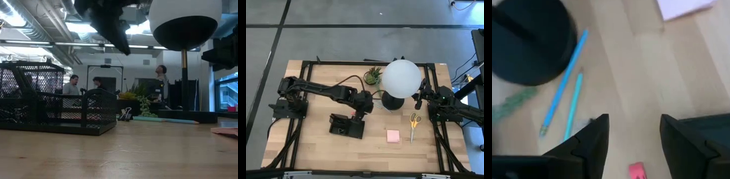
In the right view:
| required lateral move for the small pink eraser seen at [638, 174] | Right |
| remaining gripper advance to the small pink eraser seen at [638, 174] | 0.088 m |
